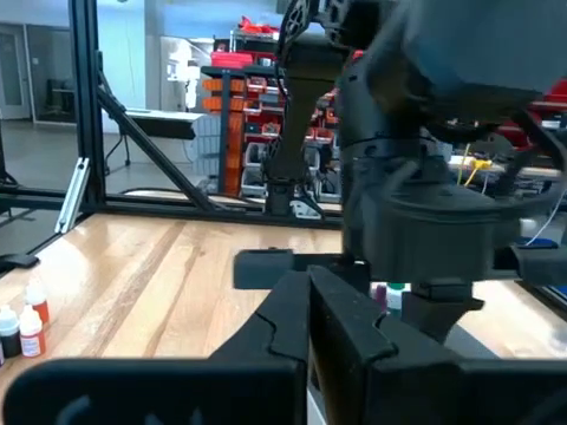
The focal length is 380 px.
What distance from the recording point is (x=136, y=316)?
41.8 cm

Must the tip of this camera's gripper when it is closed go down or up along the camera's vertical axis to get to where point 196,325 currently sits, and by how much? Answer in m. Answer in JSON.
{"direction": "down", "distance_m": 0.104}

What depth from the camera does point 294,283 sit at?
0.092 m

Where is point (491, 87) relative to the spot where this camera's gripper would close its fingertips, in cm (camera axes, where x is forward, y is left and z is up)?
(3.2, -6.9, 6.5)

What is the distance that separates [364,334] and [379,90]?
0.144 metres

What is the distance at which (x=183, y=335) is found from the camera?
0.393 metres

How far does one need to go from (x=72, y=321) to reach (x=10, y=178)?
536 mm

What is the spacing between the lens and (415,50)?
142mm

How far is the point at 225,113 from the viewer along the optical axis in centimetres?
258.1

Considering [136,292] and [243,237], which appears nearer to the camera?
[136,292]

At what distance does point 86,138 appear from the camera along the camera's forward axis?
684 millimetres

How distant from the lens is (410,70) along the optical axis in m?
0.151

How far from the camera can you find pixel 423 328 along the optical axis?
0.694ft

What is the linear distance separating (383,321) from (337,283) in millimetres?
22

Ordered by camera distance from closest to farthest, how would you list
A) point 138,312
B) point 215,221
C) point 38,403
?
point 38,403
point 138,312
point 215,221

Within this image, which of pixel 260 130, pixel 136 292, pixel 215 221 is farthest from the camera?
pixel 260 130

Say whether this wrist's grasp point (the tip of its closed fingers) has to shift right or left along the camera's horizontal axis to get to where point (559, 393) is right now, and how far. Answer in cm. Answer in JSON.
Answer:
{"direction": "right", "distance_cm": 1.9}

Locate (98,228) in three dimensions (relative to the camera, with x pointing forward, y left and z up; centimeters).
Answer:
(65.4, 32.3, -2.8)

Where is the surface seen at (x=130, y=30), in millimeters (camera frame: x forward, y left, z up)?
(4304, 1759, 2094)

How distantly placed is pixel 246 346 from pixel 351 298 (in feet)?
0.100

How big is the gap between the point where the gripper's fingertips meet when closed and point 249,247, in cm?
53.3

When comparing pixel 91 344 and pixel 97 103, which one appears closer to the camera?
pixel 91 344

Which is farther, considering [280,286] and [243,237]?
[243,237]

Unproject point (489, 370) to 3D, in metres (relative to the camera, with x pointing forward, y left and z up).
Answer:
(0.035, -0.019, -0.015)

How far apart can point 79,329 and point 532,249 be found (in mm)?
401

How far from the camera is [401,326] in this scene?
7.0 centimetres

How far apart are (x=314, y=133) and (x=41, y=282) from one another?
1.992 meters
